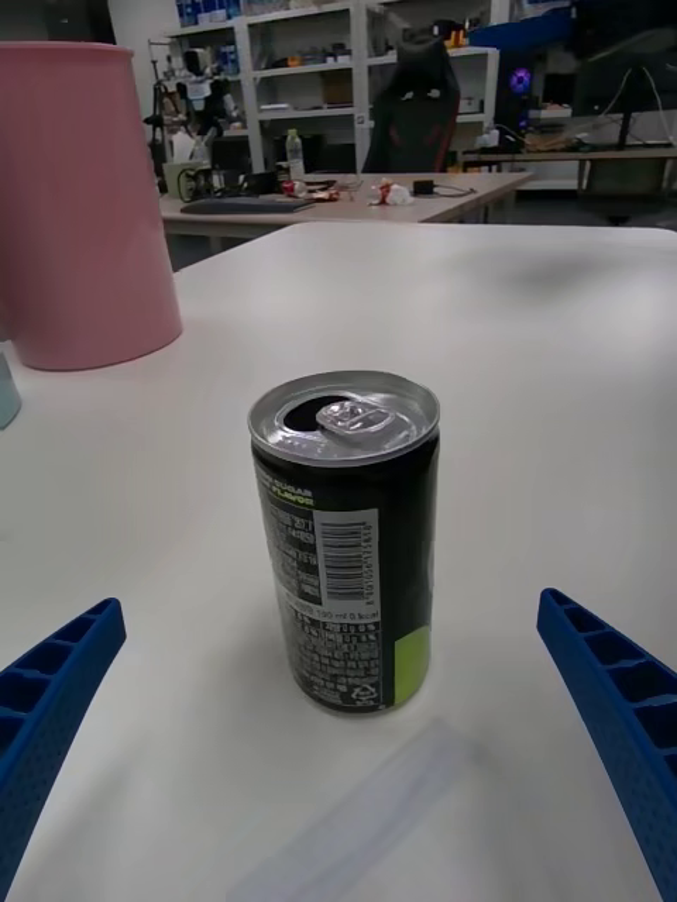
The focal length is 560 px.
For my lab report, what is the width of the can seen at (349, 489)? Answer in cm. 4.8
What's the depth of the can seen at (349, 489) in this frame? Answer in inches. 5.4
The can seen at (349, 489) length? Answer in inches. 4.3
